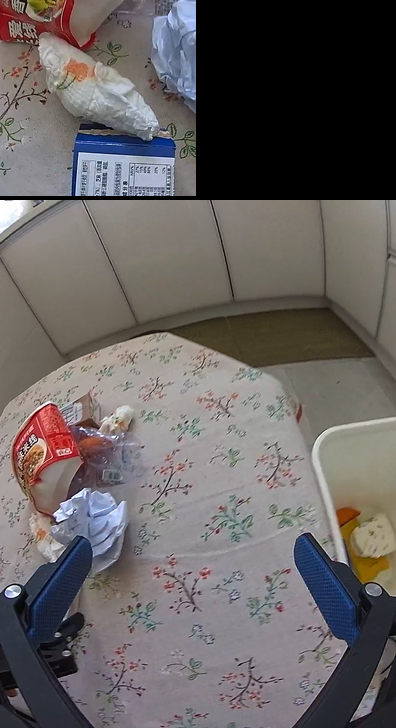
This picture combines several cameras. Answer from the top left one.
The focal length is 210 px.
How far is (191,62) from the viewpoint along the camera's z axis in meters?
0.111

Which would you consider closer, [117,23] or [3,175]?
[3,175]

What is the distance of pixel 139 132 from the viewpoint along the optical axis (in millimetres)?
114

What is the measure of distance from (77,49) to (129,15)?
0.063m

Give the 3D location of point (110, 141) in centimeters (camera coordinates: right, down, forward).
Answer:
(0.7, 2.4, 11.5)

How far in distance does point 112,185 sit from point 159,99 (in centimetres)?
6.9

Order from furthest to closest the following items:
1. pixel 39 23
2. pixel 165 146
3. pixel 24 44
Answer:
pixel 24 44 > pixel 39 23 > pixel 165 146

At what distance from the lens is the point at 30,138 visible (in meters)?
0.139

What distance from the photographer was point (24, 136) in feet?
0.457

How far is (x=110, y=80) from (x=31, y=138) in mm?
66

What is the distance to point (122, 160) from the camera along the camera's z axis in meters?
0.110

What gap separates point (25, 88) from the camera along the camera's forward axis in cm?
15.5

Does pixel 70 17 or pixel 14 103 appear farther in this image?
pixel 14 103

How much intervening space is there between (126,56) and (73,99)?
6.1 cm

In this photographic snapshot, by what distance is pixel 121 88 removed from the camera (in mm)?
121

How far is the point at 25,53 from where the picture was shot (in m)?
0.169

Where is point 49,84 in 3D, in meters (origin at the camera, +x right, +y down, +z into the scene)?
(-0.029, -0.009, 0.126)

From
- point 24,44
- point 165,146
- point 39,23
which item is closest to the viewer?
point 165,146

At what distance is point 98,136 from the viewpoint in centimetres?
11.9

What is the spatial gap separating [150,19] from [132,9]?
0.017 meters

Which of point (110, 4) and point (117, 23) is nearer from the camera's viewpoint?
point (110, 4)

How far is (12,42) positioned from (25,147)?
9.6 cm

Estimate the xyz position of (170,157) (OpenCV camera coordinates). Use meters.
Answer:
(0.040, 0.032, 0.109)
